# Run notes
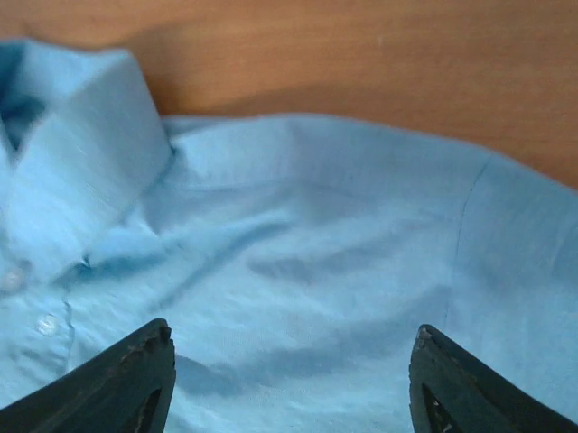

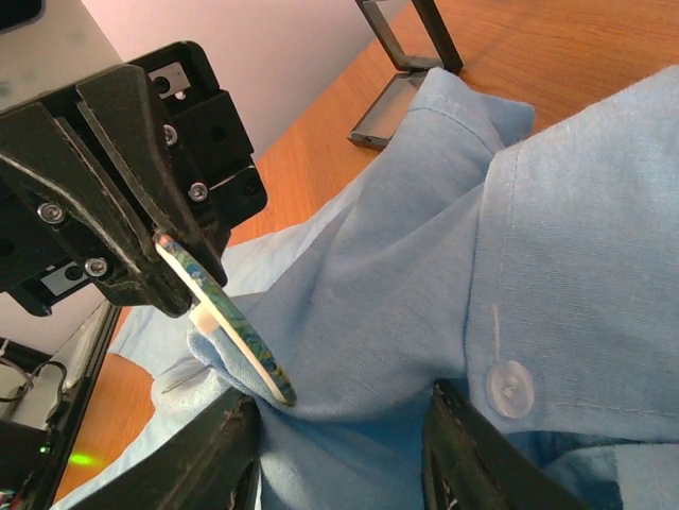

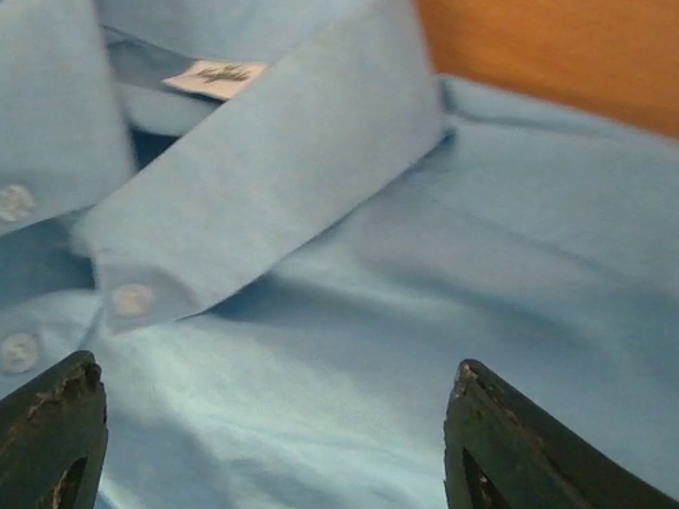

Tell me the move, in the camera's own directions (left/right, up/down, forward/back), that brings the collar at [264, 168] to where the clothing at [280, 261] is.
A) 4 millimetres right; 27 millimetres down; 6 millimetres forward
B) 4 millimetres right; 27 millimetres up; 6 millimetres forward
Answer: A)
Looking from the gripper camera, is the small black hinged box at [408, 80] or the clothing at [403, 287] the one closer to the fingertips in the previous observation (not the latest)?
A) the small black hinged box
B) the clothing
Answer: B)
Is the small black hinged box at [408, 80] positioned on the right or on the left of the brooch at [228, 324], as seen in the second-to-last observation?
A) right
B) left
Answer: A)
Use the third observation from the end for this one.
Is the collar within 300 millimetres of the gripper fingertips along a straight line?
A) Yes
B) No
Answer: A)
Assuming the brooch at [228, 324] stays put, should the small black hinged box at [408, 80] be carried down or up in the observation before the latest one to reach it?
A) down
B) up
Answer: A)
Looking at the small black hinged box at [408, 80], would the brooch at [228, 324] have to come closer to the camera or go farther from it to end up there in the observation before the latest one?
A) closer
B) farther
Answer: B)
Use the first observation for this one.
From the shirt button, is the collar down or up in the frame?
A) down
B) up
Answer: B)
